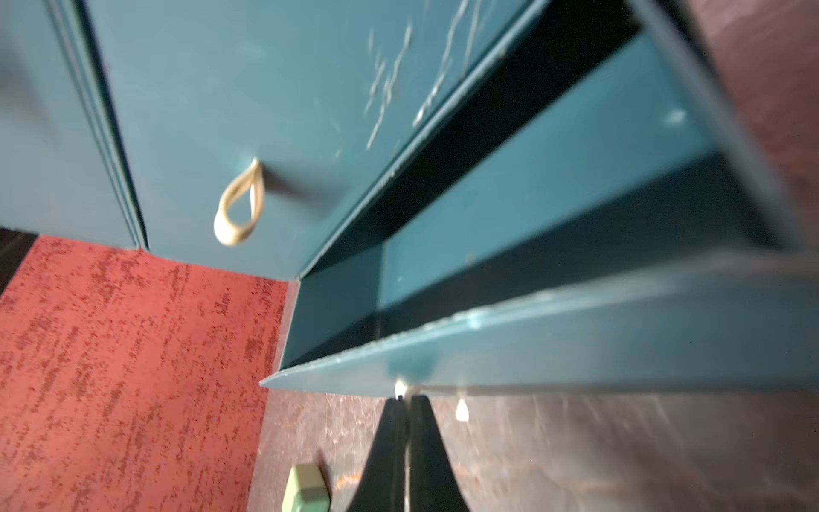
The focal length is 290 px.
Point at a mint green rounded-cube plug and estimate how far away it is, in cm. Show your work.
Location: (305, 493)
Edges: (286, 487), (326, 487)
Span in the image = 326 − 286 = 40 px
Actual span ≈ 3.5 cm
Distance from the camera = focal length × actual span ÷ span in the image = 290 × 3.5 ÷ 40 = 25.4 cm
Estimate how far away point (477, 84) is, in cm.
6.8
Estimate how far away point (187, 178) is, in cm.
9.7
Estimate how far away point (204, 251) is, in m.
0.144
